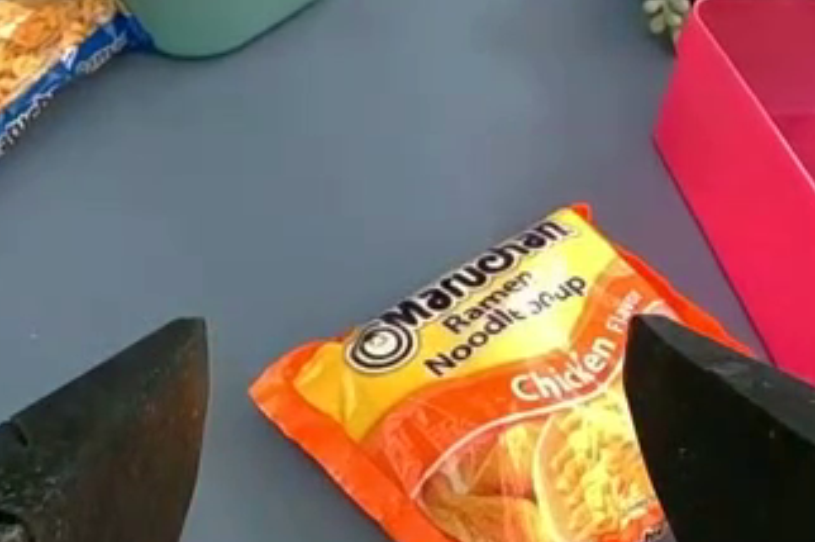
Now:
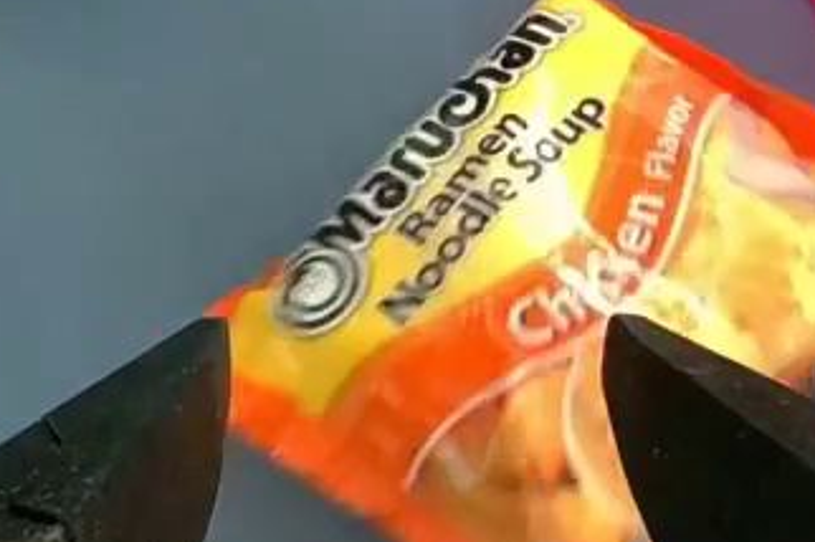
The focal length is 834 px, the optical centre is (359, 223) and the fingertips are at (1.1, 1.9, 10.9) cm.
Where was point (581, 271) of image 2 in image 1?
[560, 370]
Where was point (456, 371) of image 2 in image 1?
[470, 411]
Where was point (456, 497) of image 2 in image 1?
[451, 501]
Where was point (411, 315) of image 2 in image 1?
[445, 372]
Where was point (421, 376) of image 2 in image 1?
[445, 411]
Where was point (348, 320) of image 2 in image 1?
[401, 368]
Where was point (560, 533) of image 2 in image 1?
[522, 533]
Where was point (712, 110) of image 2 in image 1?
[652, 304]
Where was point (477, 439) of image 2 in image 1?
[474, 459]
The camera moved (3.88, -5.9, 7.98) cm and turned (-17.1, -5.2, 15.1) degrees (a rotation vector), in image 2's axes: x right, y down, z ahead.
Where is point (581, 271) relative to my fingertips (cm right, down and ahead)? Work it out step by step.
In image 1: (560, 370)
Lens distortion: small
Corrected for the turn = (560, 370) rotated by (17.1, 5.2, -15.1) degrees = (642, 53)
Disparity in y = 53 - 271 = -218 px
Pixels from centre = 53 - 223 = -170 px
Depth = (focal length * move down - pixels from centre * move ahead) / disparity = (834 * (-5.9) - (-170) * 7.98) / (-218) = (-4920.6 - (-1356.6)) / (-218) = -3564 / (-218) = 16.3 cm
Right of the camera = (x - centre x) * depth / focal length = (581 - 359) * 16.3 / 834 = 4.3 cm
Down from the camera = (y - centre y) * depth / focal length = (271 - 223) * 16.3 / 834 = 0.9 cm
From the fingertips = (right, down, depth) - fingertips = (4.3, 0.9, 16.3) - (1.1, 1.9, 10.9) = (3.2, -1.0, 5.4) cm
Is that point where the fingertips would close? no
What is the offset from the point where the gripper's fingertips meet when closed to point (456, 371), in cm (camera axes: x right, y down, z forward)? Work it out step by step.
In image 1: (470, 411)
Lens distortion: small
Corrected for the turn = (470, 411) rotated by (17.1, 5.2, -15.1) degrees = (558, 117)
Disparity in y = 117 - 371 = -254 px
Pixels from centre = 117 - 223 = -106 px
Depth = (focal length * move down - pixels from centre * move ahead) / disparity = (834 * (-5.9) - (-106) * 7.98) / (-254) = (-4920.6 - (-845.88)) / (-254) = -4074.72 / (-254) = 16.0 cm
Right of the camera = (x - centre x) * depth / focal length = (456 - 359) * 16.0 / 834 = 1.9 cm
Down from the camera = (y - centre y) * depth / focal length = (371 - 223) * 16.0 / 834 = 2.8 cm
From the fingertips = (right, down, depth) - fingertips = (1.9, 2.8, 16.0) - (1.1, 1.9, 10.9) = (0.8, 0.9, 5.1) cm
Is that point where the fingertips would close? no
